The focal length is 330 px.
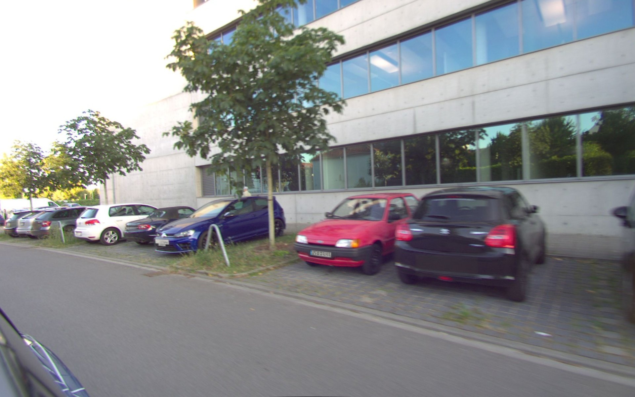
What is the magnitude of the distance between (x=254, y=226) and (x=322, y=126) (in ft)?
13.8

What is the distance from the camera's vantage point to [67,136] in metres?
13.9

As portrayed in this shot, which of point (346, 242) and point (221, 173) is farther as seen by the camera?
point (221, 173)

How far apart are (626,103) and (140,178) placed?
80.5 ft

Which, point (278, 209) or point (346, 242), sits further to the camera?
point (278, 209)

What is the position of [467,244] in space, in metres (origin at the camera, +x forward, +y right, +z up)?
(4.28, 2.01, -0.60)

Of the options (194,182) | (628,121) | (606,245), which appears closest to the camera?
(606,245)

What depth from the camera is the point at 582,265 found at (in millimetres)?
5874

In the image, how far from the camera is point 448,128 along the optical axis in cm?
1056

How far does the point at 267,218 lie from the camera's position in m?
10.5

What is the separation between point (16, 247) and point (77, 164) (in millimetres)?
4408

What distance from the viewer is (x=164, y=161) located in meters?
21.0

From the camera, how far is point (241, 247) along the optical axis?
9311 mm

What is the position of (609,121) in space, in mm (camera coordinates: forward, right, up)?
(38340, 34478, 8605)

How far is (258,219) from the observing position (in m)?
10.1

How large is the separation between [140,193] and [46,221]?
336 inches

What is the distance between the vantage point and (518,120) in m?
9.65

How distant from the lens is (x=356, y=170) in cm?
4127

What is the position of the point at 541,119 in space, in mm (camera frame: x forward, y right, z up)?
(9225, 6397, 2113)

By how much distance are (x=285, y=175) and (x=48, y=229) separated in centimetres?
1311

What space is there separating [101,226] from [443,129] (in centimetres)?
1227

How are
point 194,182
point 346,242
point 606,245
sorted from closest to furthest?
point 346,242 → point 606,245 → point 194,182
